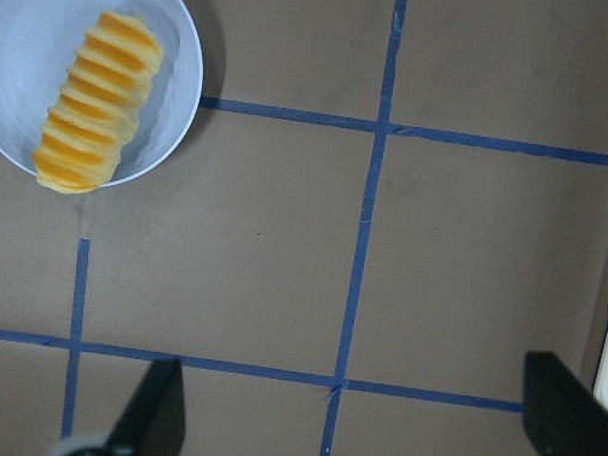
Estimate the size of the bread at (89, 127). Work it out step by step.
True span ≈ 15.2 cm
Edges: (59, 192), (141, 18)
Span in the image = √((141 − 59)² + (192 − 18)²) = 192 px
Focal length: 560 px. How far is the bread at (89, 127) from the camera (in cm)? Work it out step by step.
Depth = focal length × true span / span in the image = 560 × 15.2 / 192 = 44.3 cm
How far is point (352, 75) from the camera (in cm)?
48.3
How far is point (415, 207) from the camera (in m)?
0.50
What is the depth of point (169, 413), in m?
0.13
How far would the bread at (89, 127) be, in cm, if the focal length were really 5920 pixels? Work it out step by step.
Depth = focal length × true span / span in the image = 5920 × 15.2 / 192 = 468.7 cm
